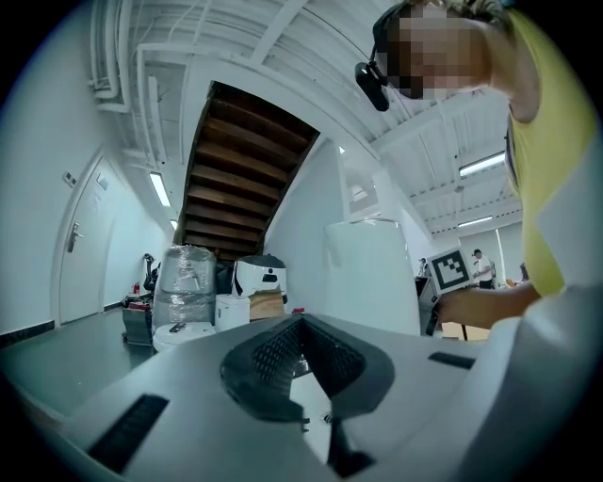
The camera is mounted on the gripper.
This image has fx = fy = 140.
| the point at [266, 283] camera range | 1.35 m |
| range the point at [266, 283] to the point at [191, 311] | 0.74 m |
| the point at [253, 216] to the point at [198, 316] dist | 1.56 m |
